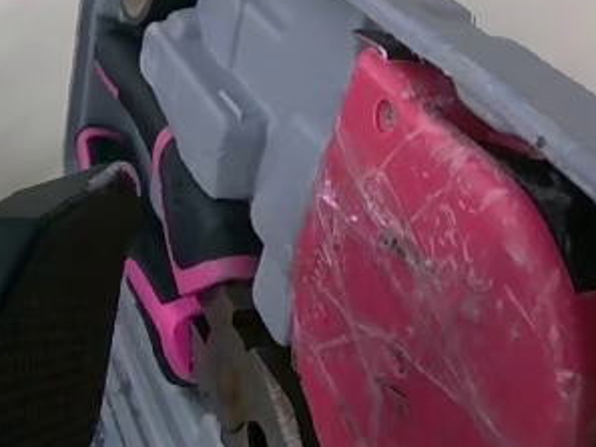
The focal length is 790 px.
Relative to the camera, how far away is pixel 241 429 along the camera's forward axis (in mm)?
135

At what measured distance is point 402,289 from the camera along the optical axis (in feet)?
0.285

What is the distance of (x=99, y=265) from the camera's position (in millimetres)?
92

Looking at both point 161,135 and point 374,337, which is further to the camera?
point 161,135

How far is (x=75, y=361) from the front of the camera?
0.274 feet

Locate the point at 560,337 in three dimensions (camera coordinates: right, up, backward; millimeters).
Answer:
(22, -10, -67)

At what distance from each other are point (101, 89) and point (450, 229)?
11.6 centimetres

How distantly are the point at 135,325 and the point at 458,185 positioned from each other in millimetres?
134

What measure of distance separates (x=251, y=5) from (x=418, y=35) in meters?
0.052

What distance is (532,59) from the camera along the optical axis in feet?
0.264

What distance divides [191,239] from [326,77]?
4.6 cm

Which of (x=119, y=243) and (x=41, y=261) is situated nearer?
(x=41, y=261)

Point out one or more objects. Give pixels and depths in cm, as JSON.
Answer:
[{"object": "tape measure", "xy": [466, 353], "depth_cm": 7.8}]

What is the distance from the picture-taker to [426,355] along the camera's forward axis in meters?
0.084

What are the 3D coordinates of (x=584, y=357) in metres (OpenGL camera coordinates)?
(0.024, -0.011, -0.066)

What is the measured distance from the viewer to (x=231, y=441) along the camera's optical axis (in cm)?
13.9

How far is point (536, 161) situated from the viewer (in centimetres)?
7.6
